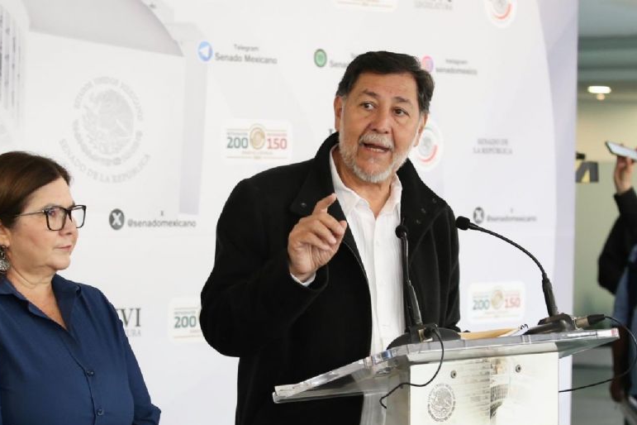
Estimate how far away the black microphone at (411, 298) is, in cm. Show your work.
Opposite edges: (403, 225), (394, 347)
Actual size parallel to the image plane: about 19.4 cm
Size in the image = sqrt((403 - 394)^2 + (347 - 225)^2) = 122 px
Focal length: about 2080 px
Distance = focal length * actual size / size in the image = 2080 * 19.4 / 122 = 330.8 cm
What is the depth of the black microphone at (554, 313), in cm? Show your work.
Opposite edges: (467, 218), (556, 331)
Actual size parallel to the image plane: about 23.4 cm
Size in the image = sqrt((556 - 467)^2 + (331 - 218)^2) = 144 px
Distance = focal length * actual size / size in the image = 2080 * 23.4 / 144 = 338.0 cm
